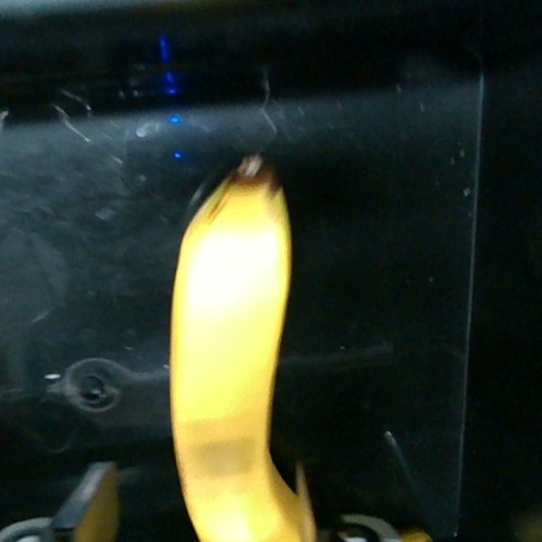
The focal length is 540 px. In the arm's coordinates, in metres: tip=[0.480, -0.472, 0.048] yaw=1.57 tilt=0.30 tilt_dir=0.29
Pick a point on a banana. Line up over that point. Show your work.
Banana: pixel (254, 526)
Spot straight below the gripper: (205, 443)
Error right in the picture ≈ 0.016 m
Error up in the picture ≈ -0.033 m
Picture right, in the arm's axes = (cos(yaw), sin(yaw)) = (cos(1.57), sin(1.57)) = (0.001, 1.000)
Picture up, in the arm's axes = (-sin(yaw), cos(yaw)) = (-1.000, 0.001)
Move = error right × picture right + error up × picture up = 0.016 × (0.001, 1.000) + (-0.033) × (-1.000, 0.001) = (0.033, 0.016) m
Goal = tip + move = (0.480, -0.472) + (0.033, 0.016) = (0.513, -0.456) m
Distance to move = √(0.033² + 0.016²) = 0.037 m
Lined up already (within 0.02 m)? 0.037 ≥ 0.02, so no
